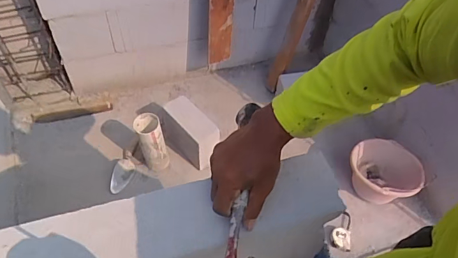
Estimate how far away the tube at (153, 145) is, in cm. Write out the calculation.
Edge pixels: (143, 112), (160, 170)
Real size ≈ 22.5 cm
Size in the image = √((160 − 143)² + (170 − 112)²) = 60 px
Focal length ≈ 380 px
Depth = focal length × real size ÷ size in the image = 380 × 22.5 ÷ 60 = 142.5 cm
